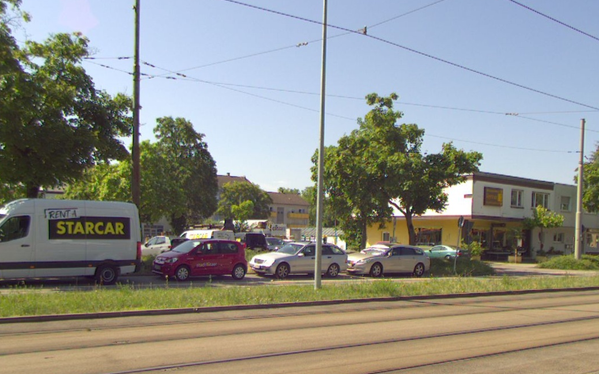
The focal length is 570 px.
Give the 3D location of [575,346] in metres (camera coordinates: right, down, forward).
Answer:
(3.97, 2.22, 8.26)

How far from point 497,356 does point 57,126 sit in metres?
16.0

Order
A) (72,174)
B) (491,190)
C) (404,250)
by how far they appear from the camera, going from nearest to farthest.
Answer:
1. (72,174)
2. (404,250)
3. (491,190)

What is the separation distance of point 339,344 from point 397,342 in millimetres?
943

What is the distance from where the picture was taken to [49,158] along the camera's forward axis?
819 inches

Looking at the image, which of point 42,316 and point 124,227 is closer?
point 42,316

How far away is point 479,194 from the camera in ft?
154

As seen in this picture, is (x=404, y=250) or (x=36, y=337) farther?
(x=404, y=250)

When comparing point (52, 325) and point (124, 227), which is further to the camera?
point (124, 227)

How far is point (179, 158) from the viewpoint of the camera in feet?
191

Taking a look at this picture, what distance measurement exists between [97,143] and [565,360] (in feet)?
66.1

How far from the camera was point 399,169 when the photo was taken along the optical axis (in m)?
28.9

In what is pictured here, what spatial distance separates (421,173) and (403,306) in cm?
1947

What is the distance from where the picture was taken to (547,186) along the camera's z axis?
2102 inches

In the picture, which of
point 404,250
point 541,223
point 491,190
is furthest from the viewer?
point 541,223

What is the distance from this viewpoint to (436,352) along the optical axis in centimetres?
755

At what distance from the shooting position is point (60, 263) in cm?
1701

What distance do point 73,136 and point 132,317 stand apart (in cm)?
1169

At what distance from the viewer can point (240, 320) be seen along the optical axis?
9705 millimetres

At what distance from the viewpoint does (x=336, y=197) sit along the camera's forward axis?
38.5m

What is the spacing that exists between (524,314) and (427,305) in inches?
81.6

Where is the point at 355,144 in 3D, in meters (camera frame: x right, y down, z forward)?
(2.93, -2.07, 30.58)

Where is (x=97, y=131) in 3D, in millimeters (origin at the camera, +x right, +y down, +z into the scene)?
(-7549, -2000, 21067)
